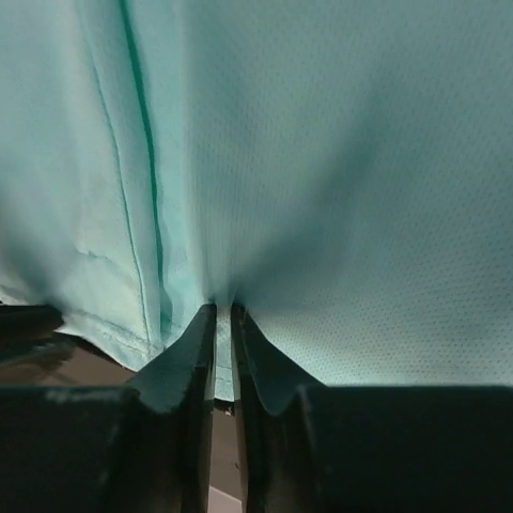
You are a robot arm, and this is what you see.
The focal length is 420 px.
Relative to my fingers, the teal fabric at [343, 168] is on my right.
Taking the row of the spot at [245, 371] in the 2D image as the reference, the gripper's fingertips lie above it.
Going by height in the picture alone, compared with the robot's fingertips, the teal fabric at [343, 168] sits higher.
